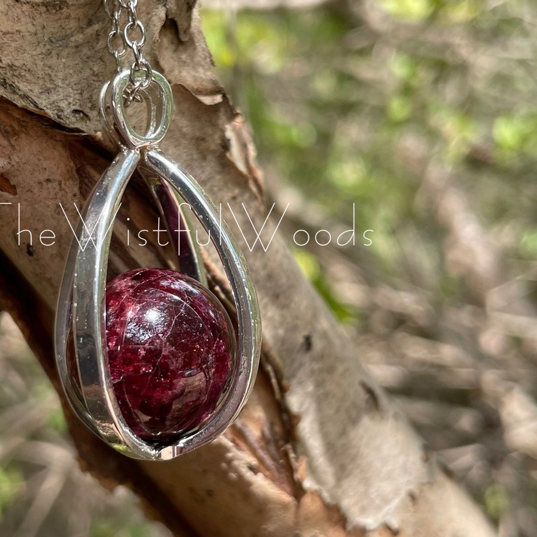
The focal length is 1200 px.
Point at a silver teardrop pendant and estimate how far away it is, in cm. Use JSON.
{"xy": [94, 275], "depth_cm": 10.9}
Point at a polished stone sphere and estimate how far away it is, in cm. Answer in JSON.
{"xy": [167, 352], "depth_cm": 11.3}
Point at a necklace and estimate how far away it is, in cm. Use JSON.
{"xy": [147, 318], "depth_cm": 11.3}
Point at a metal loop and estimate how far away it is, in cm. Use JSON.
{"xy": [152, 102], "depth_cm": 11.7}
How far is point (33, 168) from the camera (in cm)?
11.2
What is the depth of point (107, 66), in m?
0.11
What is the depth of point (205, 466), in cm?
12.2
